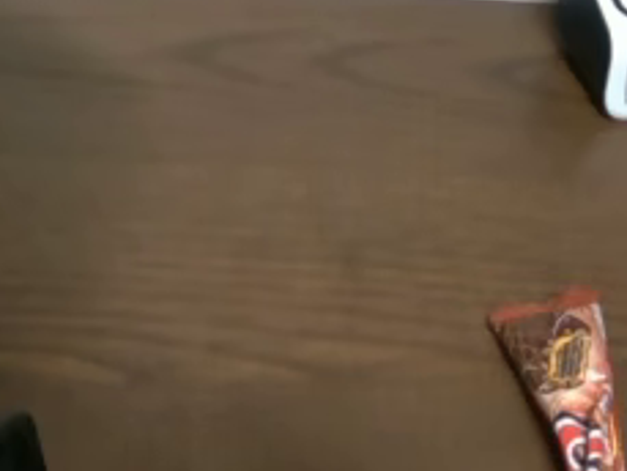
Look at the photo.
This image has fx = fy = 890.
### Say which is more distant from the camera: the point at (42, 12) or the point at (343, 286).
The more distant is the point at (42, 12).

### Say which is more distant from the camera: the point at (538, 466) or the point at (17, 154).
The more distant is the point at (17, 154).

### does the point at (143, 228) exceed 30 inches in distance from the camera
no

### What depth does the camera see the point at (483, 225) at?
It's about 18.4 inches away.

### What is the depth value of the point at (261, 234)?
The depth is 17.9 inches.

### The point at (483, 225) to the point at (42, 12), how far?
12.6 inches or so.

